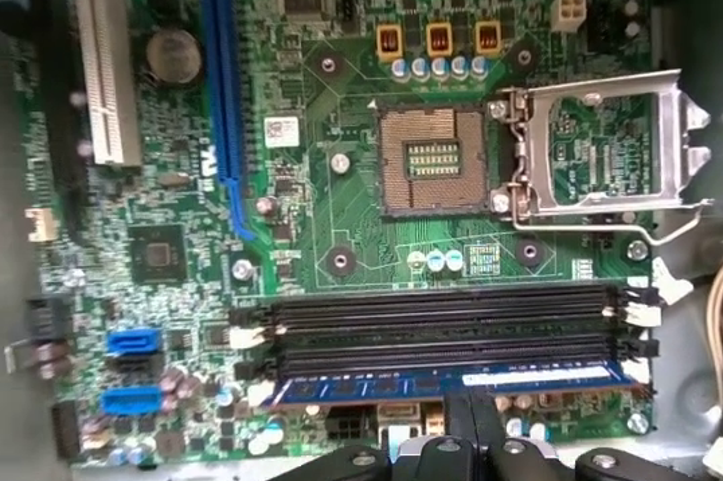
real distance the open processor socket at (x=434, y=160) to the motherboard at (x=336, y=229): 4.7 cm
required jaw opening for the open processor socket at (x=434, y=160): 4.0 cm
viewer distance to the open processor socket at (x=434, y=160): 20.6 cm
